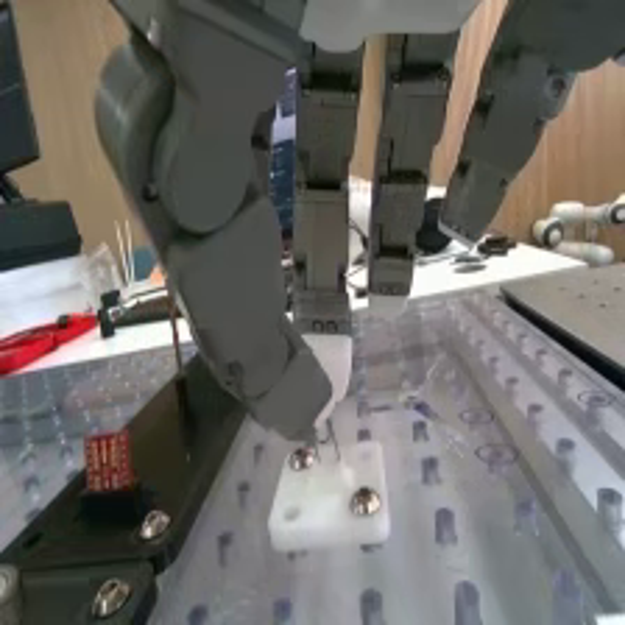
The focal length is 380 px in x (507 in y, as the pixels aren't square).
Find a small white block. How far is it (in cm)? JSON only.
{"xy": [311, 509], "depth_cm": 12.9}
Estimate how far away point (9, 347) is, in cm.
81.8
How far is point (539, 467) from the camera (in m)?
0.136
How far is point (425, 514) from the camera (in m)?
0.128
